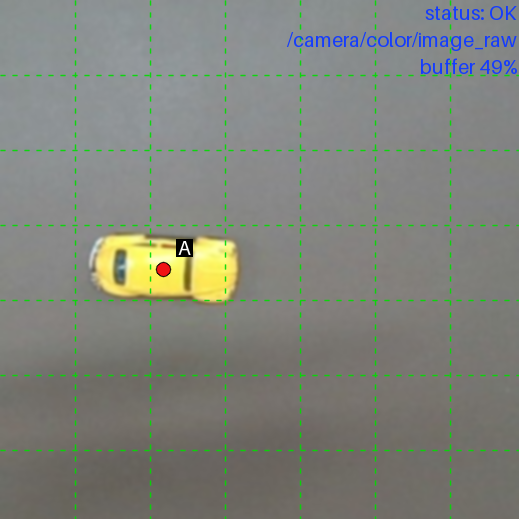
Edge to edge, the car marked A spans 45mm.
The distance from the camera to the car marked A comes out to 551mm.
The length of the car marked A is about 110mm.
